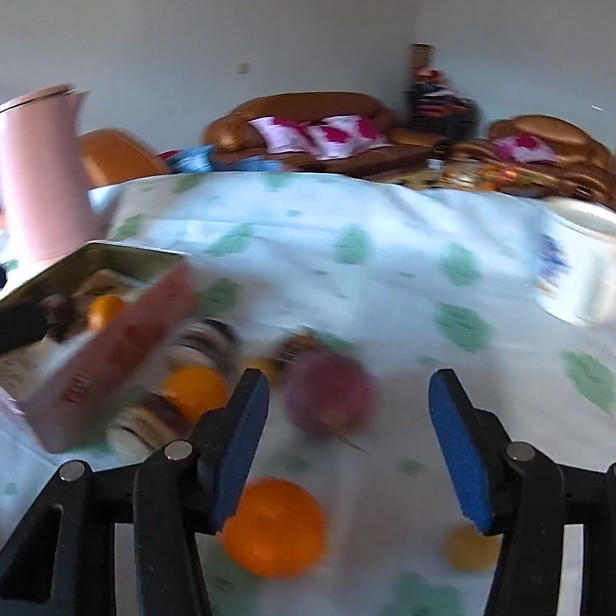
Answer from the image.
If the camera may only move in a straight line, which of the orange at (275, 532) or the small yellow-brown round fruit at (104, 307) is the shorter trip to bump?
the orange

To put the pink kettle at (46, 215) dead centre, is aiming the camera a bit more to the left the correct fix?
yes

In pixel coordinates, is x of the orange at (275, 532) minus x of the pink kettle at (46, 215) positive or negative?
positive

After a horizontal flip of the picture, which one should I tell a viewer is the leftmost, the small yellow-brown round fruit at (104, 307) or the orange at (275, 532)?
the orange

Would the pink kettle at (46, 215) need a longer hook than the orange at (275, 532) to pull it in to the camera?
yes

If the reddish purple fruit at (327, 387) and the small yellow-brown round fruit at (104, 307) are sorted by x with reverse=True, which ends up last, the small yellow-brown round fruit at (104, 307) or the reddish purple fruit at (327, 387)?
the small yellow-brown round fruit

